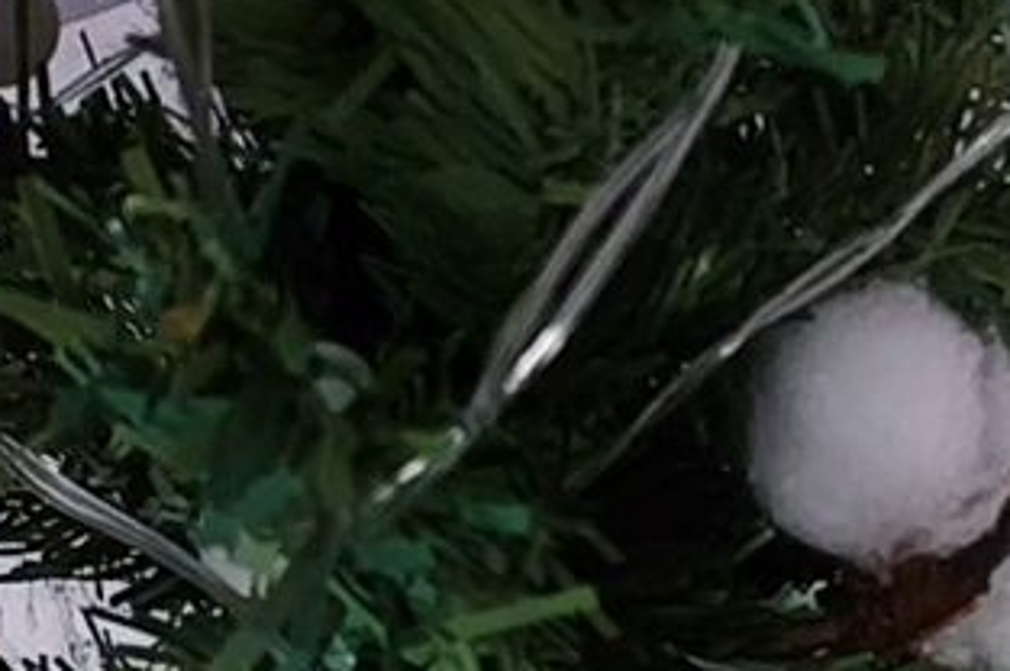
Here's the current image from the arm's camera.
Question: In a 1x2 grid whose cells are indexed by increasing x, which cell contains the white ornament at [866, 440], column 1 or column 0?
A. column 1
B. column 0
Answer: A.

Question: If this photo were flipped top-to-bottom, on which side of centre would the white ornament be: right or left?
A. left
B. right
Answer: B.

